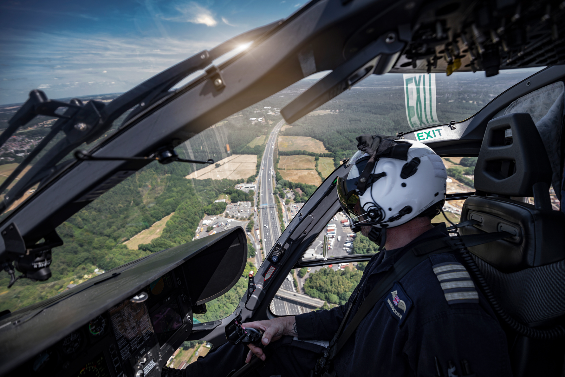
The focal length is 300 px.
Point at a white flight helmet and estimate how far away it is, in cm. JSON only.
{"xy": [393, 188], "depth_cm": 89.3}
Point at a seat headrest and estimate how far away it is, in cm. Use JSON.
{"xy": [512, 157], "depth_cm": 92.4}
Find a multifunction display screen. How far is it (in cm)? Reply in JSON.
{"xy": [131, 327], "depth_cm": 99.3}
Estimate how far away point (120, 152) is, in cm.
60.6
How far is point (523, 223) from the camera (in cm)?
82.7
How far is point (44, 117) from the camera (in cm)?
60.4
